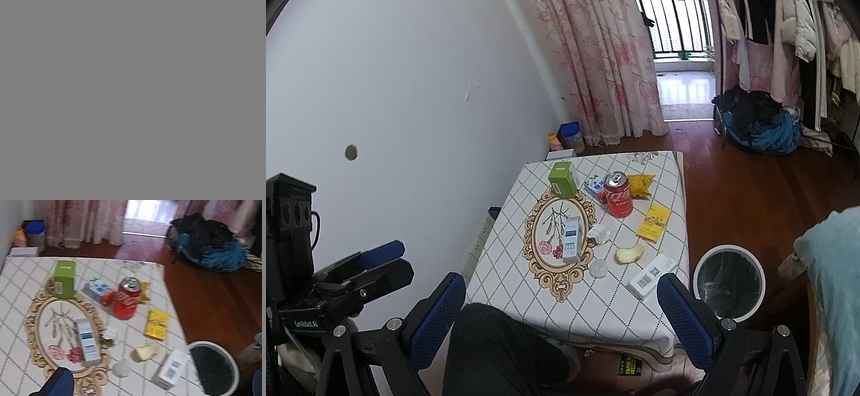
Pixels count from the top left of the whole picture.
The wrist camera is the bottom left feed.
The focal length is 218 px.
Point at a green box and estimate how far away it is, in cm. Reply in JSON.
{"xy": [63, 279], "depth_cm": 52.2}
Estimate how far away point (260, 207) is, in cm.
146.5
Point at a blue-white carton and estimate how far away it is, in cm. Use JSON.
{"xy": [86, 341], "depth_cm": 47.6}
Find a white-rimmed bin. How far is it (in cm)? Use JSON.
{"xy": [213, 370], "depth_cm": 89.8}
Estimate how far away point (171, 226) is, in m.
1.769
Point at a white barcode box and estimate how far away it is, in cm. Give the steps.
Pixel: (171, 370)
Opposite edges: (161, 363), (180, 375)
Size in the image = sqrt((180 - 161)^2 + (375 - 363)^2) = 22 px
True size: about 5.3 cm
Depth = focal length * true size / size in the image = 218 * 5.3 / 22 = 52.5 cm
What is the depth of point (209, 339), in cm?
123.0
